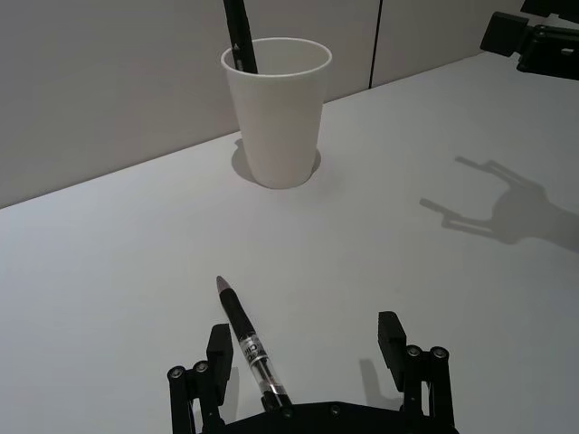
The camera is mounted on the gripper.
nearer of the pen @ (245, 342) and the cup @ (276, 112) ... pen
